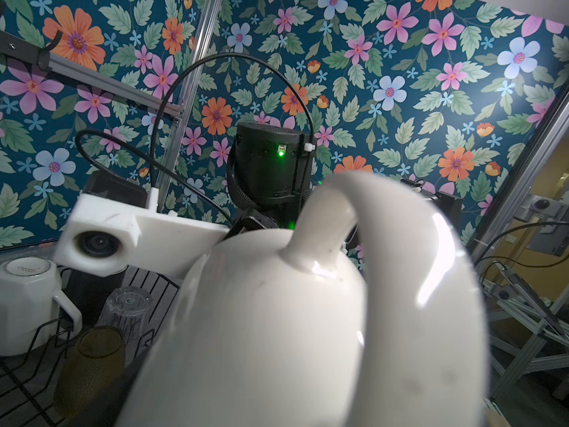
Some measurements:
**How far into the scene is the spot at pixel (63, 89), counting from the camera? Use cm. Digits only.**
51

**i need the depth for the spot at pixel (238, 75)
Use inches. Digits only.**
32

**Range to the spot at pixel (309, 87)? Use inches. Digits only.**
30

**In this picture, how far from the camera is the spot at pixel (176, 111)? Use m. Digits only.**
0.81

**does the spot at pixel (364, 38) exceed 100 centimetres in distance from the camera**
no

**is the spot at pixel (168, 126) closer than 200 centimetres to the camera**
yes

